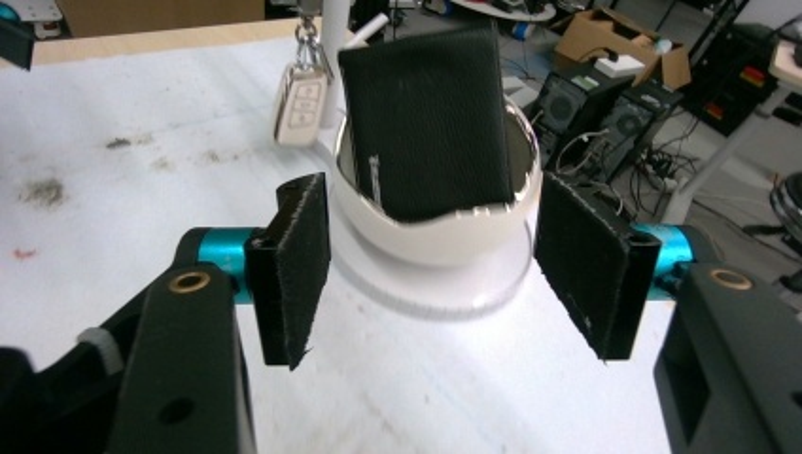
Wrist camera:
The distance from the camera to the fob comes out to thirty-two centimetres.
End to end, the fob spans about seven centimetres.
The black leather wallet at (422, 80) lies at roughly twenty-four centimetres from the camera.
